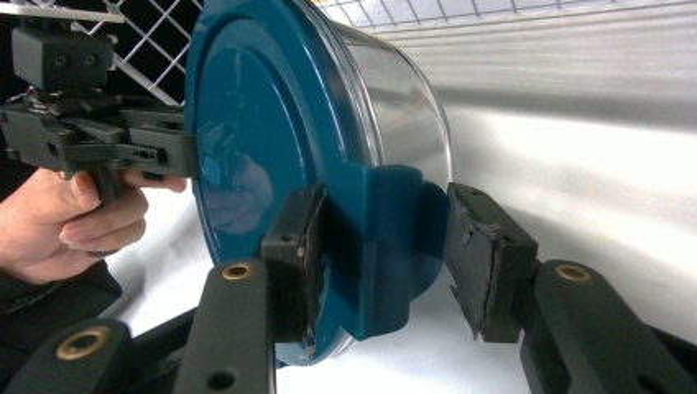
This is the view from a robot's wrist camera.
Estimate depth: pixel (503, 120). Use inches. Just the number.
7.2
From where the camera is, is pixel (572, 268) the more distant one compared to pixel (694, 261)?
no
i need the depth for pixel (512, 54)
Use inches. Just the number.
8.0
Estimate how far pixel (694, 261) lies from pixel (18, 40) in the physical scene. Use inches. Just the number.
13.1
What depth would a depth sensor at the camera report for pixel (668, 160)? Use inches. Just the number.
5.2
